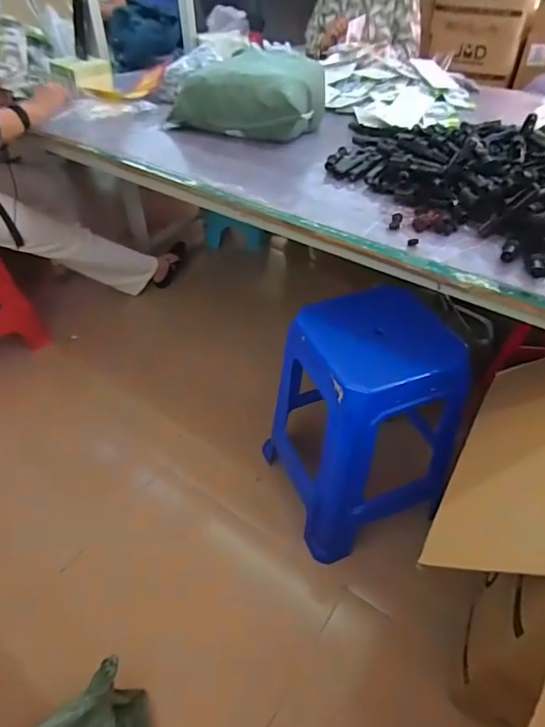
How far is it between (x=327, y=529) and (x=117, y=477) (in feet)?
4.14

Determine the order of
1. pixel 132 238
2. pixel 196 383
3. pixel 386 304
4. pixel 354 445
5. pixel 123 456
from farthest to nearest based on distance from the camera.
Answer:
1. pixel 196 383
2. pixel 123 456
3. pixel 132 238
4. pixel 386 304
5. pixel 354 445

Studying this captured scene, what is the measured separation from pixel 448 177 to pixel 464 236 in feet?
0.47

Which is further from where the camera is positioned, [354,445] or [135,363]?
[135,363]

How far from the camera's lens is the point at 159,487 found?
227.8cm

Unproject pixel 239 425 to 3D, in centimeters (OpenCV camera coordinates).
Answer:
(-18.4, 34.4, 257.7)

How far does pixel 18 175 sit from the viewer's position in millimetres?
1588

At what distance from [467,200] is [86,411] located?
65.32 inches

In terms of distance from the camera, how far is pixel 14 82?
1.37 m

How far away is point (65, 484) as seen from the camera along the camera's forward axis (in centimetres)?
188.5

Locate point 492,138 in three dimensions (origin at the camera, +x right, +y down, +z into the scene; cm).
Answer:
(52.3, -53.6, 111.1)

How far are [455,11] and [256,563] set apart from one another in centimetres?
252.8

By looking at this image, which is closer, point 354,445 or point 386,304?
point 354,445

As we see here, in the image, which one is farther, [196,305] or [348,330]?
[196,305]

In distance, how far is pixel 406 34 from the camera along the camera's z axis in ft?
5.44

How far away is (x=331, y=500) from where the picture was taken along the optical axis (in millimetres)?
1148

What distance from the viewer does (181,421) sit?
2.36 meters

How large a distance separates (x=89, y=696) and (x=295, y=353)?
78.7 cm

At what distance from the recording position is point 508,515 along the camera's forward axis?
2.184 ft

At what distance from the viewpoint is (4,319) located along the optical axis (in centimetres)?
162.1

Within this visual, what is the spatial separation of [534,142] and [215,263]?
1477mm

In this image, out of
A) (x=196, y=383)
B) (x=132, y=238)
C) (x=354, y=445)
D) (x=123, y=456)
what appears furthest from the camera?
(x=196, y=383)

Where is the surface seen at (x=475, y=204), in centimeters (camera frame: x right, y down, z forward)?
(38.8, -30.4, 89.3)
